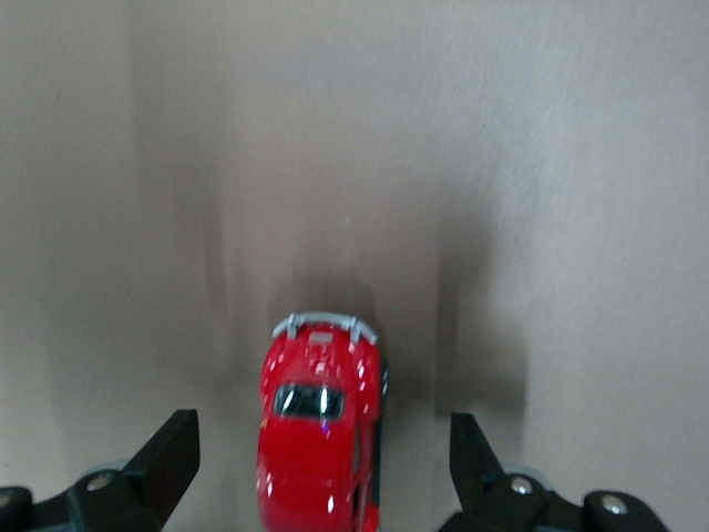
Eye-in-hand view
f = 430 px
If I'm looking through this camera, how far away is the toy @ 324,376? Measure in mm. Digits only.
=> 134
